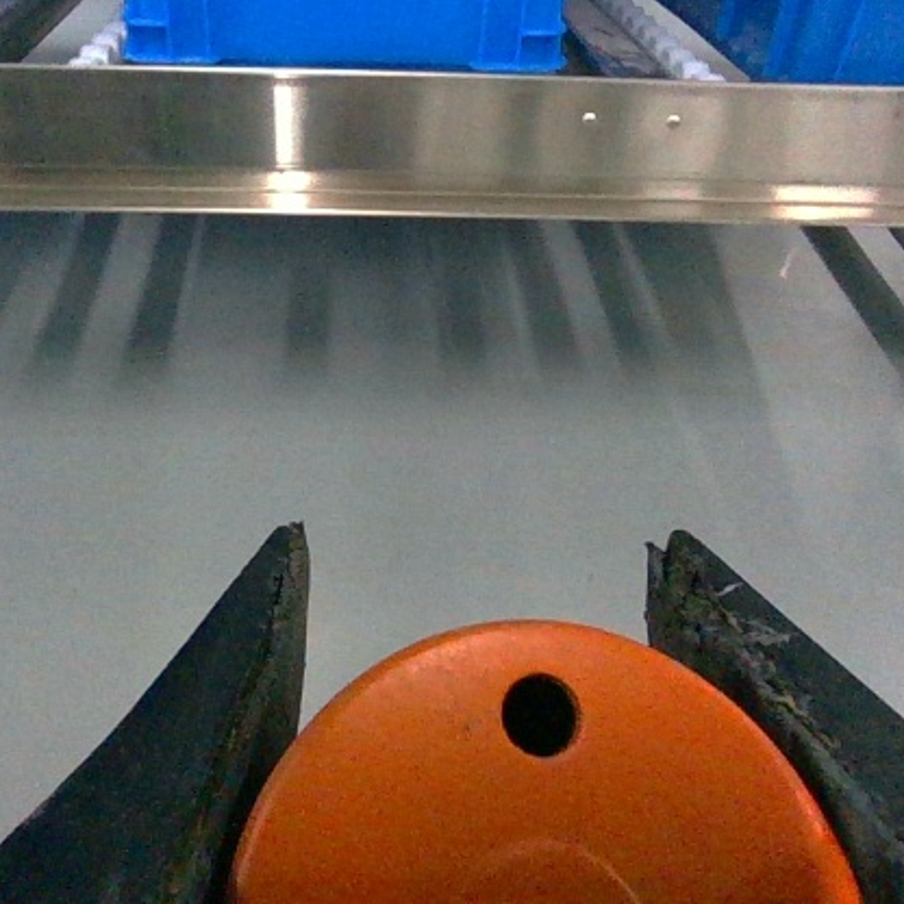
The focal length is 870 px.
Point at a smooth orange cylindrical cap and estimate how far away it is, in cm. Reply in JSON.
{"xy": [513, 761], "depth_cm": 6.5}
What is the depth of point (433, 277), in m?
1.103
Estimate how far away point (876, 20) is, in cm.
59.5
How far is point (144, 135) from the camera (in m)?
0.569
